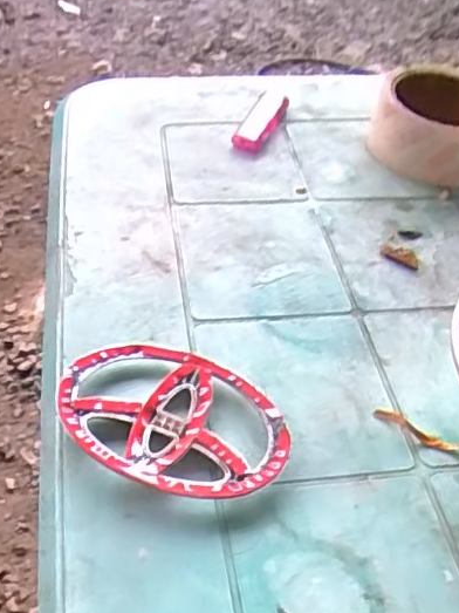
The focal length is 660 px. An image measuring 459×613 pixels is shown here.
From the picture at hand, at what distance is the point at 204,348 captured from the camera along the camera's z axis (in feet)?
1.222

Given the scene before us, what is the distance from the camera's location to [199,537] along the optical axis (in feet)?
0.961

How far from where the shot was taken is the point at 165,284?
0.401 metres

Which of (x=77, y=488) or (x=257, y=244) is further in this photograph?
(x=257, y=244)

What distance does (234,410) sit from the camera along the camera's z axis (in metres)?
0.342

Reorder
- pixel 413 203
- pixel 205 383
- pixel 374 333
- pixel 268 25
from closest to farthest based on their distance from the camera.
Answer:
pixel 205 383 < pixel 374 333 < pixel 413 203 < pixel 268 25

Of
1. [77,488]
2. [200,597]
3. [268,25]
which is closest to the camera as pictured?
[200,597]

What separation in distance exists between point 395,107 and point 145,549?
1.209 ft

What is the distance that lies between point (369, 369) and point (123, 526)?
16.4 cm

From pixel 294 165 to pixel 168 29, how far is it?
234.3 centimetres

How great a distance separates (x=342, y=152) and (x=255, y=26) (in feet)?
7.422

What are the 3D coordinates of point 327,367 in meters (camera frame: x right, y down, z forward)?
(0.055, 0.034, 0.373)

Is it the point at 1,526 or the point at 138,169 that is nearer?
the point at 138,169

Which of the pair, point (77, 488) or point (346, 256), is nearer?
point (77, 488)

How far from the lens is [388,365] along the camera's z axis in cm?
38.0

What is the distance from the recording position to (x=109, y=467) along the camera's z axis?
300 millimetres

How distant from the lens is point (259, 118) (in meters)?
0.532

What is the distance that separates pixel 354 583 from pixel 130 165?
12.52 inches

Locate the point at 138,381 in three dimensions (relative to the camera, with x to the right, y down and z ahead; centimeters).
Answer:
(-4.9, 4.0, 35.0)

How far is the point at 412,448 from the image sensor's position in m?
0.342

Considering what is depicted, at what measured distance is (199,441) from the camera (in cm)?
31.7

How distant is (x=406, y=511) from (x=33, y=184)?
4.802 feet

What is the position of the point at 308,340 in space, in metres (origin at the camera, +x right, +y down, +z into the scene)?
(0.046, 0.020, 0.387)
